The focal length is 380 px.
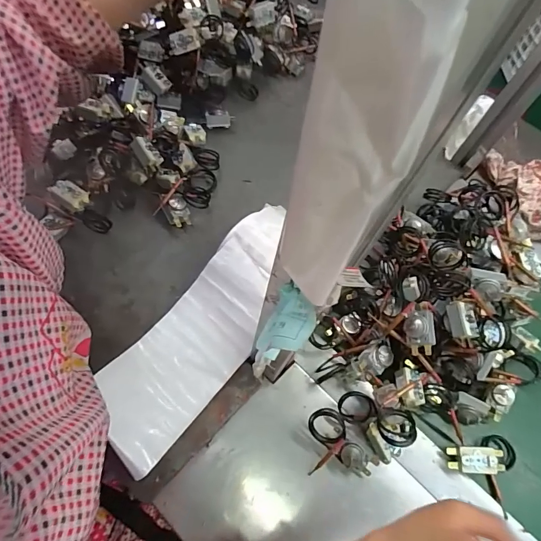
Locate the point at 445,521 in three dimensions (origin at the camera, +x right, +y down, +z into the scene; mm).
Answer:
(133, 191, 292)

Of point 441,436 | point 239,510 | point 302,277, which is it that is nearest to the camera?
point 302,277

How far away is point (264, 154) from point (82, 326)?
377 millimetres

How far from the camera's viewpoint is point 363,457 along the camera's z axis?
419mm

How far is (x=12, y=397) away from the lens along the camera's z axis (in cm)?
23.9

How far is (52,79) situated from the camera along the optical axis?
34.0 cm

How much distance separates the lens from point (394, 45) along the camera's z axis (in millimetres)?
70

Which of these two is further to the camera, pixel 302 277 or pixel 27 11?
pixel 27 11

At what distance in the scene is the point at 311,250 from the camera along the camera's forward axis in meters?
0.138

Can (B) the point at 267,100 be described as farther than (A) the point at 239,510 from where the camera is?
Yes

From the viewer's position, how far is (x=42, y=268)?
1.099 ft

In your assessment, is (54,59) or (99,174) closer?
(54,59)

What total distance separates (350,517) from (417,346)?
0.199 metres

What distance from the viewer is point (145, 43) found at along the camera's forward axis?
555 mm

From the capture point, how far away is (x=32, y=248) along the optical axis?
315 mm

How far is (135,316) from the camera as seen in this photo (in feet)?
1.558

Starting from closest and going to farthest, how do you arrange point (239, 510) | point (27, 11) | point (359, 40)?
point (359, 40)
point (27, 11)
point (239, 510)

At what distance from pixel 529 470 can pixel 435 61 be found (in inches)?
22.33

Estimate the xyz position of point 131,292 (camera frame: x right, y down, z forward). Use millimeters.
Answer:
(-177, 28, 490)

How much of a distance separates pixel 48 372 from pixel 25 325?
0.133 ft

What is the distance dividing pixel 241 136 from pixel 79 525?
0.534 meters

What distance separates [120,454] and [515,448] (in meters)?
0.463

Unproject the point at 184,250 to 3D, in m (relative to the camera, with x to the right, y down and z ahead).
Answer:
(-0.117, -0.027, 0.523)
